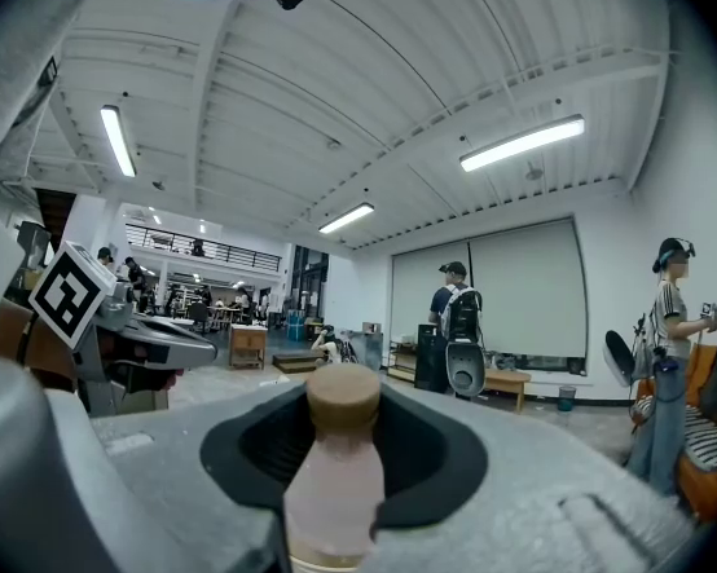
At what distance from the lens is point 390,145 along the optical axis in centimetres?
187.3

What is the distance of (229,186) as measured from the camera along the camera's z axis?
2471mm

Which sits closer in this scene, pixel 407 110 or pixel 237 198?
pixel 407 110

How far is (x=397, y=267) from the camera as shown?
4.455 m

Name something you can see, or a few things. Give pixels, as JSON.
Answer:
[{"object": "tan cap", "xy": [343, 396]}, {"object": "pale pink bottle", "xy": [337, 476]}]

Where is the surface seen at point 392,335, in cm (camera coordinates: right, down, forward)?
(77.5, 110.1, 429.9)

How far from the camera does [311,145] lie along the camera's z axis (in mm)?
1865

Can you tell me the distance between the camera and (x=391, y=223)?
12.237 ft

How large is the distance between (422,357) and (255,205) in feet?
12.615

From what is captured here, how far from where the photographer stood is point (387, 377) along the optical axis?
3.640 m

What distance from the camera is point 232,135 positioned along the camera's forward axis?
1.556m

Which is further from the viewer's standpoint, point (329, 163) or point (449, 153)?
point (329, 163)

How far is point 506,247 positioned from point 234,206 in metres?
4.807

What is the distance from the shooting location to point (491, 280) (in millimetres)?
2989

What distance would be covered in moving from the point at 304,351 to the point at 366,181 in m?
3.718

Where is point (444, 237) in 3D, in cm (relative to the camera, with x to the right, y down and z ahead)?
(163.2, -92.0, 350.3)

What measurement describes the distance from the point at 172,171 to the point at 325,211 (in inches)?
101.34

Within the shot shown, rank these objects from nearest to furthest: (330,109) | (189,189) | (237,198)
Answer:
1. (330,109)
2. (189,189)
3. (237,198)
